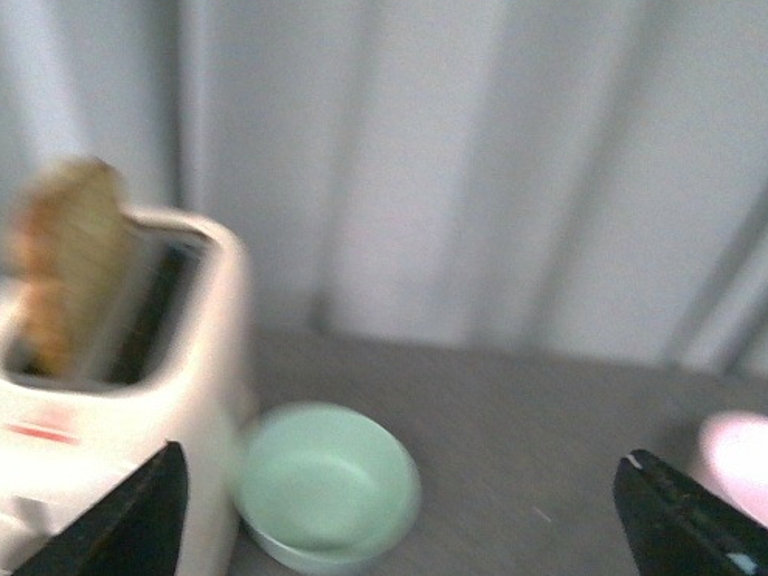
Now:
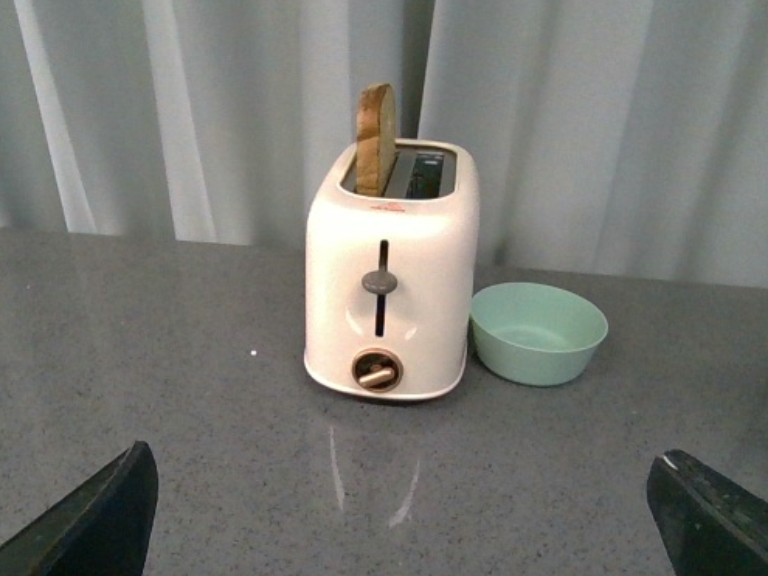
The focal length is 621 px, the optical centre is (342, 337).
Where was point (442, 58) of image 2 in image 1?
[210, 81]
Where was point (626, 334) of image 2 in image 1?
[448, 454]
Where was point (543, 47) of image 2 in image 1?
[356, 71]
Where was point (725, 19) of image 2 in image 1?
[590, 57]
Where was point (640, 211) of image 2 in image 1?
[479, 274]
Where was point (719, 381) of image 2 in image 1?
[546, 537]
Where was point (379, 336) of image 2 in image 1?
out of view
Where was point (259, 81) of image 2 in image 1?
out of view
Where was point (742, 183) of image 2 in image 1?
[597, 251]
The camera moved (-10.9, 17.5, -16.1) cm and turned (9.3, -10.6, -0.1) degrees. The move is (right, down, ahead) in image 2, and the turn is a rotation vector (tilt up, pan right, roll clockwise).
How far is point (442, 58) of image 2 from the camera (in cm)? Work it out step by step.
In image 1: (210, 81)
Lens distortion: small
With the camera's turn undone = (210, 81) rotated by (-9.3, 10.6, 0.1) degrees = (331, 197)
Parallax in y = 197 - 58 = 139 px
Pixels from centre = 197 - 337 = -140 px
Depth = (focal length · move down - pixels from centre · move ahead) / parallax = (621 · 17.5 - (-140) · (-16.1)) / 139 = (10867.5 - 2254) / 139 = 8613.5 / 139 = 62.0 cm
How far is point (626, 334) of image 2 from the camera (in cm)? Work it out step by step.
In image 1: (448, 454)
Lens distortion: small
With the camera's turn undone = (448, 454) rotated by (-9.3, 10.6, 0.1) degrees = (580, 573)
Parallax in y = 573 - 334 = 239 px
Pixels from centre = 573 - 337 = 236 px
Depth = (focal length · move down - pixels from centre · move ahead) / parallax = (621 · 17.5 - 236 · (-16.1)) / 239 = (10867.5 - (-3799.6)) / 239 = 14667.1 / 239 = 61.4 cm
